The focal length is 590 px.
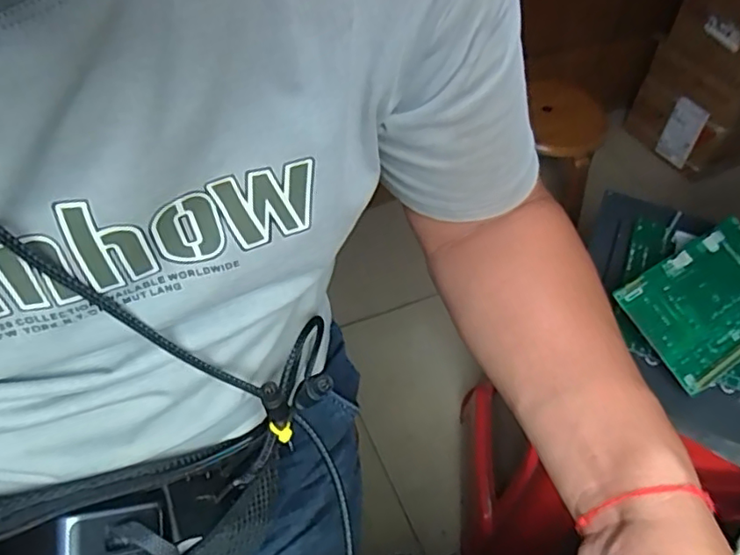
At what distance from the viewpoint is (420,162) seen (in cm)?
30.1

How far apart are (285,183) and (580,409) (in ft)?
0.58

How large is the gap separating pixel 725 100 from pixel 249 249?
1.43m

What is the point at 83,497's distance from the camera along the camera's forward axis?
0.31 metres

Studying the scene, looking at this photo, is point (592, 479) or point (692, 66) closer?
point (592, 479)

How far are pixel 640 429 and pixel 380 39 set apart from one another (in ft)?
0.67

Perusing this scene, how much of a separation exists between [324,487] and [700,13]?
1374mm

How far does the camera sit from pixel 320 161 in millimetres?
250

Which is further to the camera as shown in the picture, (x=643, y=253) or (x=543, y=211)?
(x=643, y=253)

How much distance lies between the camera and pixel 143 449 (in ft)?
1.09

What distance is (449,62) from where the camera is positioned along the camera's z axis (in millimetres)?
256

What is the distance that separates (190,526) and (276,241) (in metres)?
0.19

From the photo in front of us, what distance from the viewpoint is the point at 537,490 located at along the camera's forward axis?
0.80 meters

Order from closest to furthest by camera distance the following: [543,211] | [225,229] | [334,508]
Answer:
[225,229] → [543,211] → [334,508]

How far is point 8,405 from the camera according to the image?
0.928 ft

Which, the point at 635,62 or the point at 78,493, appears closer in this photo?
the point at 78,493

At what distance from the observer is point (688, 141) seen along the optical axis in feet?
4.72

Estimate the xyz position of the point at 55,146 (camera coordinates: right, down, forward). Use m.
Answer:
(-0.107, -0.045, 0.206)

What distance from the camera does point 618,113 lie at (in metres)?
1.54

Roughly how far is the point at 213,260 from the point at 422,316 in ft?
3.10

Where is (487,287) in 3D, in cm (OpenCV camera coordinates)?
(7.0, 0.6, 34.4)

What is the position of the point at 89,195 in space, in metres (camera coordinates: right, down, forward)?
(-0.105, -0.031, 0.225)

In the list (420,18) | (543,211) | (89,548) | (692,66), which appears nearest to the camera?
(420,18)
